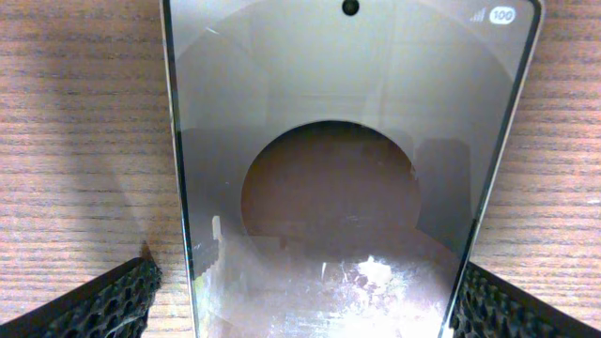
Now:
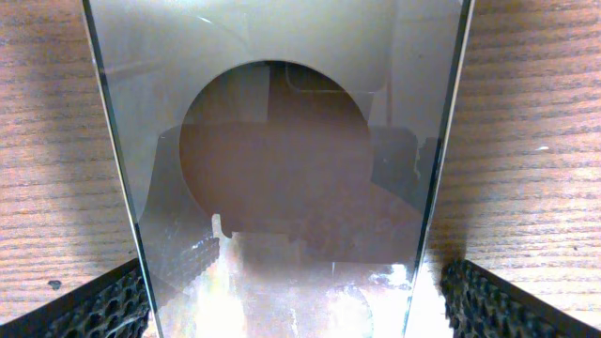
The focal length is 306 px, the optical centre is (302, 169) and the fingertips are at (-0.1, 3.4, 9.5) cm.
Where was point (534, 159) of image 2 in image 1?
[585, 210]
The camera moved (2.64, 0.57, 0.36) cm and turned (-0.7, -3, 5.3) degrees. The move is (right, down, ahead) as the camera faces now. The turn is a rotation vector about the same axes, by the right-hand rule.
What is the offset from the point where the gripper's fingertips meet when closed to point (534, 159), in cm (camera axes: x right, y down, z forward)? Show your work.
In image 1: (585, 210)
Lens distortion: small
Corrected for the turn = (585, 210) rotated by (0.7, 3, -5.3) degrees = (619, 180)
Parallax in x = 619 - 534 = 85 px
Pixels from centre = 619 - 302 = 317 px
Depth = (focal length * move right - pixels from centre * move ahead) / parallax = (306 * 2.64 - 317 * 0.36) / 85 = (807.84 - 114.12) / 85 = 693.72 / 85 = 8.2 cm
Right of the camera = (x - centre x) * depth / focal length = (534 - 302) * 8.2 / 306 = 6.2 cm
Down from the camera = (y - centre y) * depth / focal length = (159 - 169) * 8.2 / 306 = -0.3 cm
From the fingertips = (right, down, depth) - fingertips = (6.2, -0.3, 8.2) - (-0.1, 3.4, 9.5) = (6.3, -3.7, -1.3) cm
Between the fingers? no
